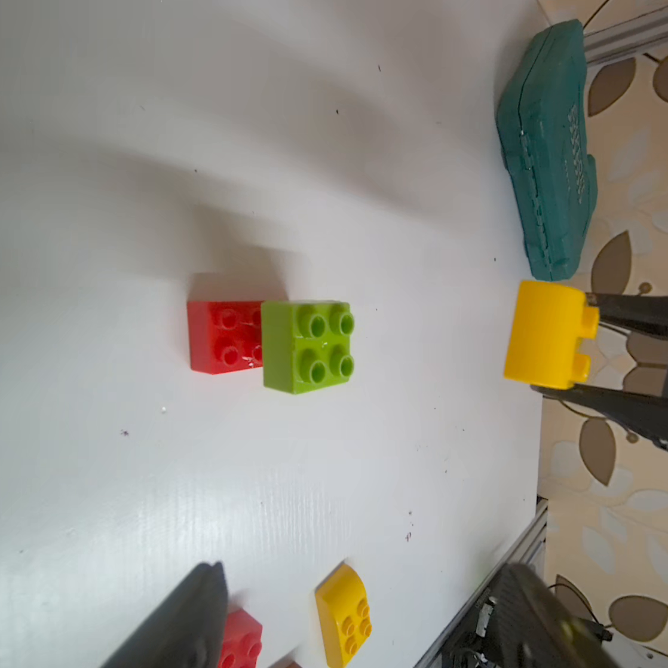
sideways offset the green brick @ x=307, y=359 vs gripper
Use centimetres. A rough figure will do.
It's 2 centimetres left.
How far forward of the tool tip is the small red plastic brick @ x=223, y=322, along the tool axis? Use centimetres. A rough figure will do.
11 centimetres.
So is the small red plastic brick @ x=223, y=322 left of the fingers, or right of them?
Left!
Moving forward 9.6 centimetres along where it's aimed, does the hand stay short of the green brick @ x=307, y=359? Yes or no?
No
